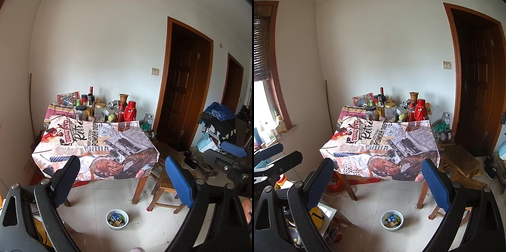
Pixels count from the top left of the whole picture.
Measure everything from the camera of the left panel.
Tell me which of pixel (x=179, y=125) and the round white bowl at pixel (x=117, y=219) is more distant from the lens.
Pixel (x=179, y=125) is farther.

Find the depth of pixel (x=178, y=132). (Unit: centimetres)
About 212.0 centimetres.

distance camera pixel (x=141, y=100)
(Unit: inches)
It's roughly 52.9 inches from the lens.

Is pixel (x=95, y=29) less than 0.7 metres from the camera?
No

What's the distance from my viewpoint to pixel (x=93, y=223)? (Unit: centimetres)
Around 78.0 centimetres.

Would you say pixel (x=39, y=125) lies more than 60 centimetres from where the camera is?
Yes

